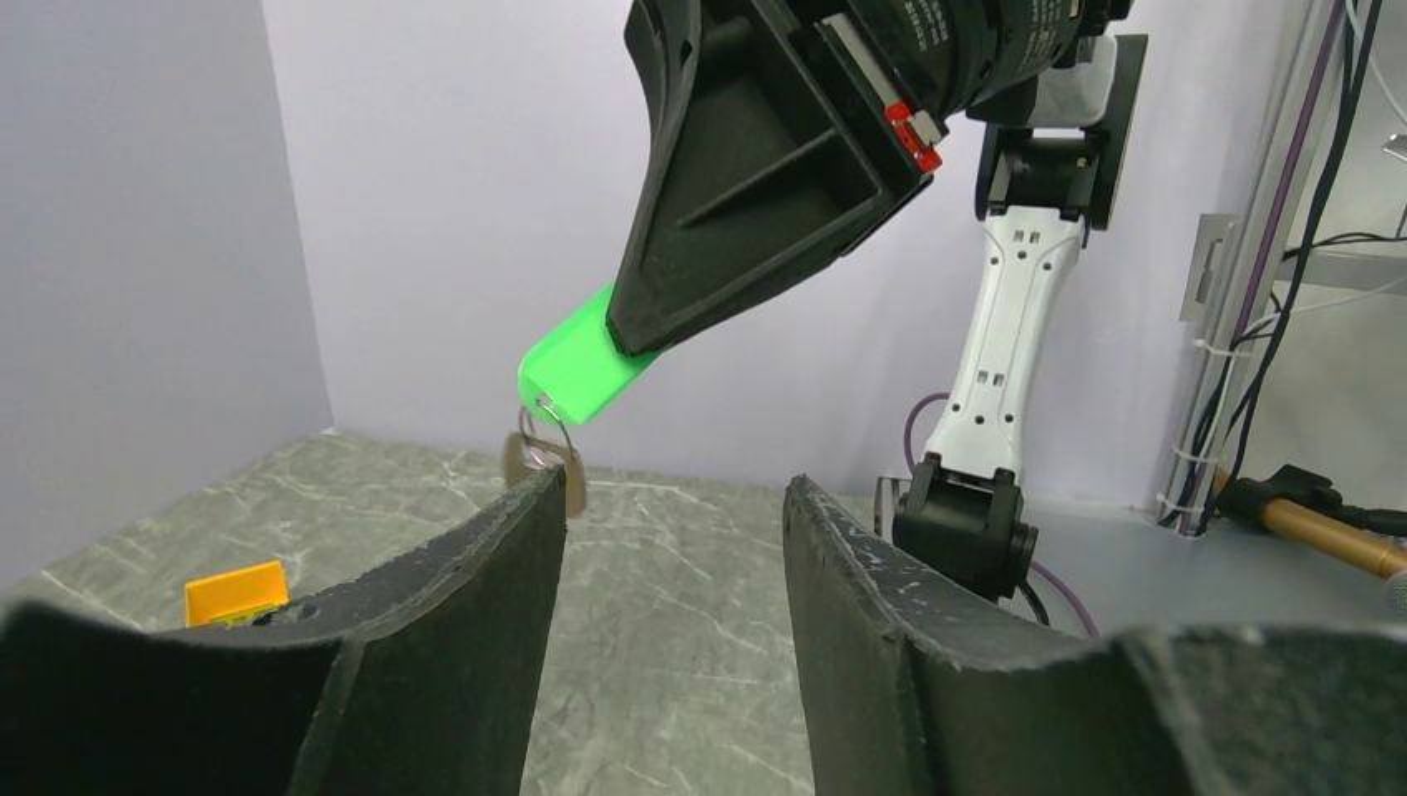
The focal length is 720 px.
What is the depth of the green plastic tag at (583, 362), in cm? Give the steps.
Physical size ≈ 2.2 cm
Edge pixels: (556, 330), (613, 399)
Apparent size = √((613 - 556)² + (399 - 330)²) = 89 px
Depth = focal length × physical size / apparent size = 720 × 2.2 / 89 = 17.8 cm
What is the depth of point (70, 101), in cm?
59.8
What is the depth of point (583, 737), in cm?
45.4
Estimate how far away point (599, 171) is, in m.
0.76
